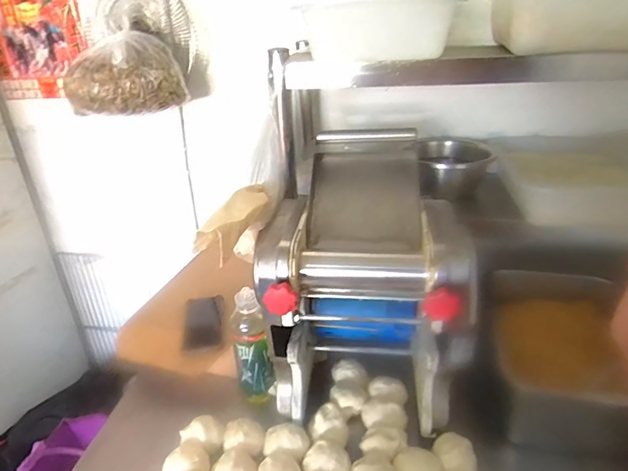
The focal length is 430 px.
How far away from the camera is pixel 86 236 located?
4.333 feet

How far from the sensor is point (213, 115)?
3.744 feet

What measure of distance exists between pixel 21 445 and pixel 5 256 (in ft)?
1.605

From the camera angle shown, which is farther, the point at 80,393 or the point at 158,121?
the point at 80,393

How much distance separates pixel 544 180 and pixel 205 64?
2.871 feet

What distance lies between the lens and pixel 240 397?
844mm

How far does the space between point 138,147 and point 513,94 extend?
0.916 meters

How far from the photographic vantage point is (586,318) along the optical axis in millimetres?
873

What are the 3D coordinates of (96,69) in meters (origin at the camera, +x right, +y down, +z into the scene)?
(-0.439, -0.335, 0.871)

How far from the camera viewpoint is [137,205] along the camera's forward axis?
1.257 m

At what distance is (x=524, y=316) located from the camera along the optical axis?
92.3 cm

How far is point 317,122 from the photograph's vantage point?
3.361ft

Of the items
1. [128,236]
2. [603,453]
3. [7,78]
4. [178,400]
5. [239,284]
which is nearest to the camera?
[603,453]

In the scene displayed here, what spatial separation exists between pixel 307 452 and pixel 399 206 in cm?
43.1

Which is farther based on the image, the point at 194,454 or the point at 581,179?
the point at 581,179

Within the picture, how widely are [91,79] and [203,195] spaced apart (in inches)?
16.03

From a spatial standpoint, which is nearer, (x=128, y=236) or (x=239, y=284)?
(x=239, y=284)

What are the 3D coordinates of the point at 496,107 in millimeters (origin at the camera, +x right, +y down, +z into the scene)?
(376, -264, 895)

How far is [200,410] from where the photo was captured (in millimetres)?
808

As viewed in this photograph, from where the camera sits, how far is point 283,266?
1.978 ft

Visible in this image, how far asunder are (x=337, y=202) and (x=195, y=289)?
1.277 ft

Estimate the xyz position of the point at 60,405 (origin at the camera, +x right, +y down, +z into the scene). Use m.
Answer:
(-0.741, 0.497, 1.262)

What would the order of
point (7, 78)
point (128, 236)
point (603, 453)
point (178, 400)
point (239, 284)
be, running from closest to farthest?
point (603, 453) < point (178, 400) < point (239, 284) < point (7, 78) < point (128, 236)
